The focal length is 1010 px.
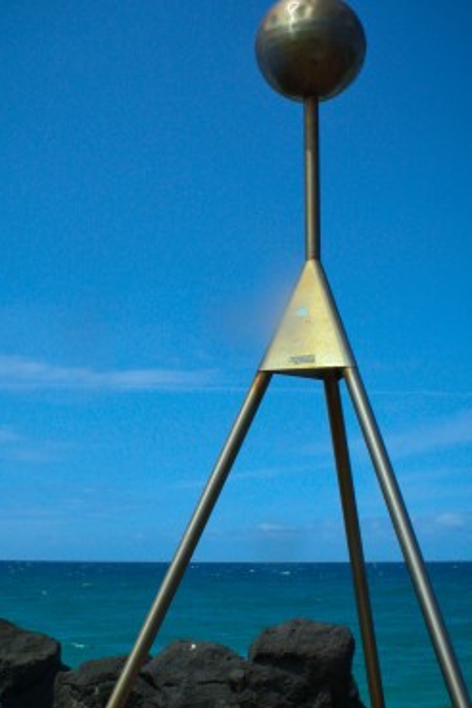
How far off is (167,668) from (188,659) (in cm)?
23

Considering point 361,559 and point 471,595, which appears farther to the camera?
point 471,595

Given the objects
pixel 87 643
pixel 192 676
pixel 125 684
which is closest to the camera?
pixel 125 684

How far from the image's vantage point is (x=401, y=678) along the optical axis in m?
32.1

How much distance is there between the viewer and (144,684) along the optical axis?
29.2 ft

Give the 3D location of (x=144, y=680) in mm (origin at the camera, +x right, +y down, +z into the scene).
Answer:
(-825, 2956, 9021)

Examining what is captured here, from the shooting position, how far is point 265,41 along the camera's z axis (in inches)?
238

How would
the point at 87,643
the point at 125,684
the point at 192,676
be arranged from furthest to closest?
the point at 87,643 > the point at 192,676 > the point at 125,684

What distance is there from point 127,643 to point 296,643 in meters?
34.7

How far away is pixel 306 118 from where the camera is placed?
6190 millimetres

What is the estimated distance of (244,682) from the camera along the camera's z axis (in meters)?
8.86

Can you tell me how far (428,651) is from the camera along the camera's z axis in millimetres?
37416

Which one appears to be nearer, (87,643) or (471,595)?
(87,643)

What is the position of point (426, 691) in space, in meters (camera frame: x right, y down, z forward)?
(5.70, 10.08, 29.90)

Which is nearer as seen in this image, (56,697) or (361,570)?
(361,570)

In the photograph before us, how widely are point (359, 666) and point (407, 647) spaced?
7400mm

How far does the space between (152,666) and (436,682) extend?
24565 millimetres

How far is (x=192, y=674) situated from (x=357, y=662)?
24994 mm

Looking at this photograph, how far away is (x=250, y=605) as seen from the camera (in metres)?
59.4

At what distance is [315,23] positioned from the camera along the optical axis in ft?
19.2

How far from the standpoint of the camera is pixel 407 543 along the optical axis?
4884mm

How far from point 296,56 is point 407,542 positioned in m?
2.87

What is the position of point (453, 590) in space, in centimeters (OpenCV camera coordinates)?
(1646, 1786, 7625)
